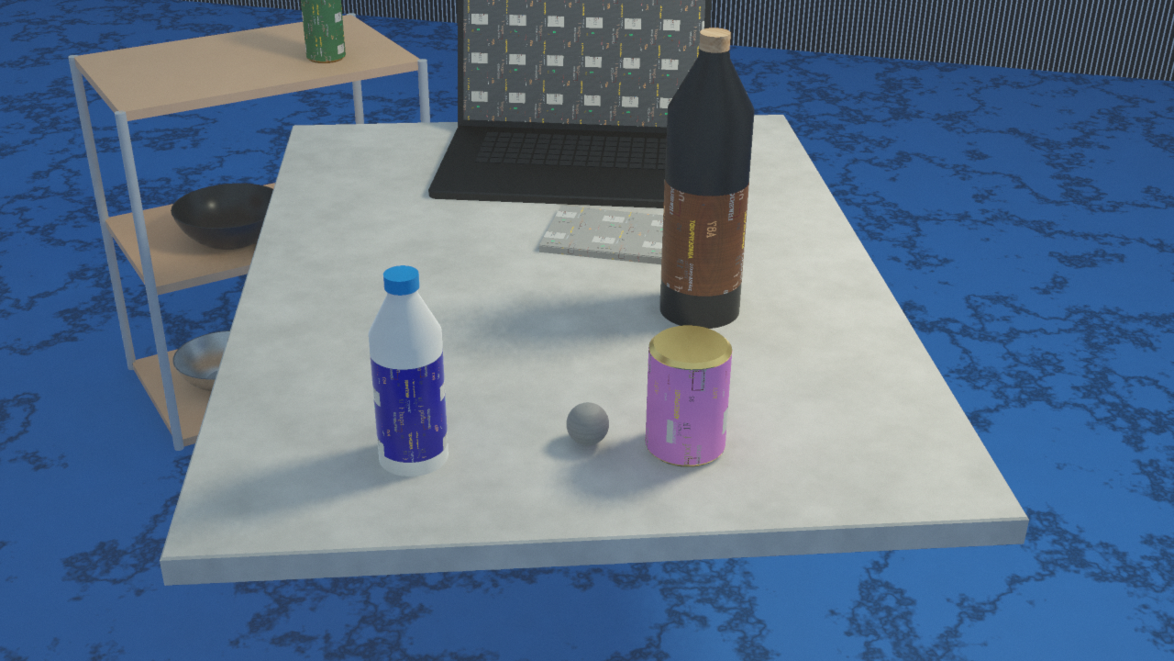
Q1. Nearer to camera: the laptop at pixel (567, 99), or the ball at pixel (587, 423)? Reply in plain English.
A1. Closer: the ball

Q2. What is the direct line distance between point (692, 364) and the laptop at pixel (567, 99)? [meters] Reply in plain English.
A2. Estimated: 0.83 m.

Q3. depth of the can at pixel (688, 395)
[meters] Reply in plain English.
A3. Its depth is about 1.15 m.

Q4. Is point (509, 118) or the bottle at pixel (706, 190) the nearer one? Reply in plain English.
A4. Looks like the bottle at pixel (706, 190).

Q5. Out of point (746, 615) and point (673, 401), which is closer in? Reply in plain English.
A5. Point (673, 401), by the look of it.

